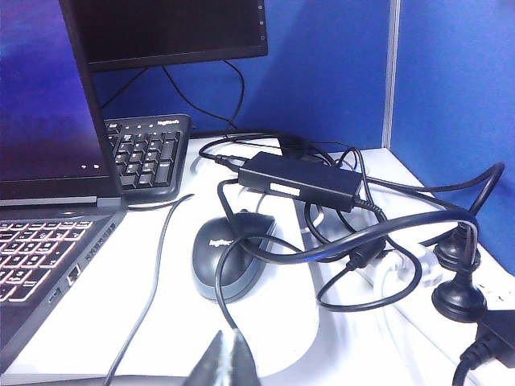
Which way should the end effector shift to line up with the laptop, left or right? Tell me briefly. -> Easy: left.
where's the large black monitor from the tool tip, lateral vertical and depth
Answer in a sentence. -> Go 0.162m left, 0.013m up and 0.407m forward.
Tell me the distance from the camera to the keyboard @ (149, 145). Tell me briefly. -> Looks like 0.464m.
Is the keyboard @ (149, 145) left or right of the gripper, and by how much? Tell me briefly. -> 0.142m left to line up with the keyboard @ (149, 145).
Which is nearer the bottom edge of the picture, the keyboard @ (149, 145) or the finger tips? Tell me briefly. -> The finger tips are closer to the bottom edge than the keyboard @ (149, 145).
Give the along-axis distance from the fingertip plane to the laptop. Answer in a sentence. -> It's 0.238m.
